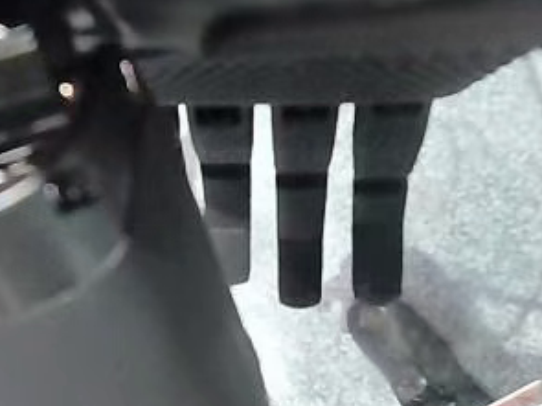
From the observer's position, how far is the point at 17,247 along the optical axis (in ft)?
0.147

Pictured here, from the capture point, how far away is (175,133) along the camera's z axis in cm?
6.4

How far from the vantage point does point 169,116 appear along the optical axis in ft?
0.208

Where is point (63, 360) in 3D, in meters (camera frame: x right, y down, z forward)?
(-0.019, 0.015, 0.049)

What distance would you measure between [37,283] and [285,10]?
0.107 feet

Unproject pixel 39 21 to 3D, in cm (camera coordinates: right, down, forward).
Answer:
(-2.1, -1.6, 5.1)

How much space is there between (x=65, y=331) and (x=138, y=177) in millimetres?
16

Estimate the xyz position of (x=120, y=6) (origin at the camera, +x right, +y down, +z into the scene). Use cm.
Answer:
(-1.4, -1.8, 5.2)

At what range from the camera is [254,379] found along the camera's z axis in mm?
67

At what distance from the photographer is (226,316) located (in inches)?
2.44

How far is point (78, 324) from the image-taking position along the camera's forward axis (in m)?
0.048

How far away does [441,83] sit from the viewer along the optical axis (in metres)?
0.074

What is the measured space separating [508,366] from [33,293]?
0.175 meters

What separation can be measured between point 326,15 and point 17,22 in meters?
0.027

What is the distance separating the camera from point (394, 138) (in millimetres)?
125

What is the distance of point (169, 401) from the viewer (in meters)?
0.055
